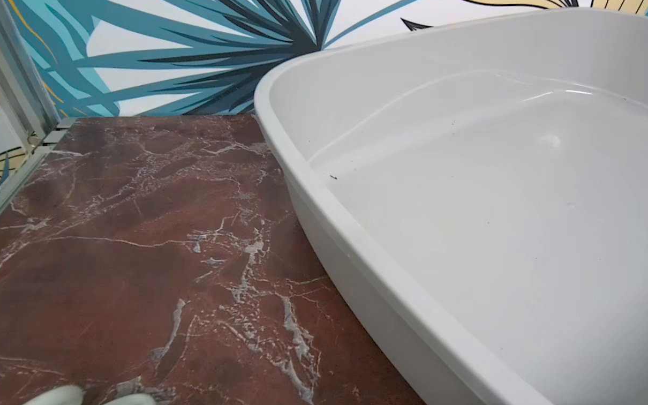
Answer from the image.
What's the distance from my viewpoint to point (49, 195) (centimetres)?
29.8 centimetres

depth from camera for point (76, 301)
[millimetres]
222 millimetres

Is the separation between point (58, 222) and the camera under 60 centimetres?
yes

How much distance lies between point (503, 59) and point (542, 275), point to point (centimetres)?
24.6 centimetres

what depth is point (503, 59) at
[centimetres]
38.8 centimetres

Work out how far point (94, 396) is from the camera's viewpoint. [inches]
7.1 inches

